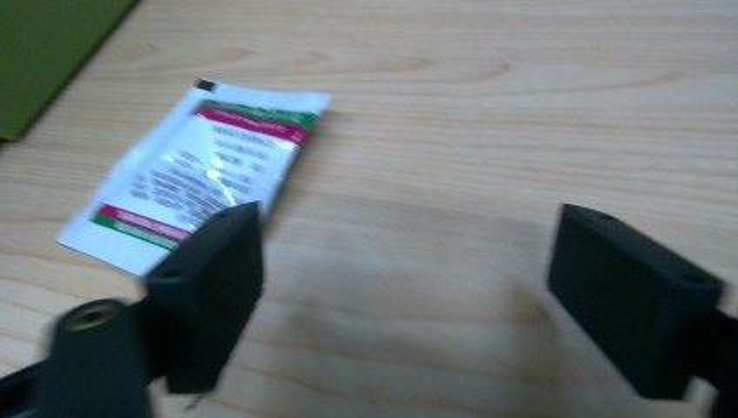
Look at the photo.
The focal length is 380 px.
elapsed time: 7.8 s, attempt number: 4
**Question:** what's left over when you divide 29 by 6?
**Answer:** 5

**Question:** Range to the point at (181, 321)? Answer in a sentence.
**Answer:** Its depth is about 0.063 metres.

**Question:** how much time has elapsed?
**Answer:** 7.8 s

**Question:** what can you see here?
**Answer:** a printed white sachet, something green, a wood-grain surface, black gripper fingers

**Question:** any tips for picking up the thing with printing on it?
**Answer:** pinch it gently by an edge so it doesn't tear

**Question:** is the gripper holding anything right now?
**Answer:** no, nothing between the fingers

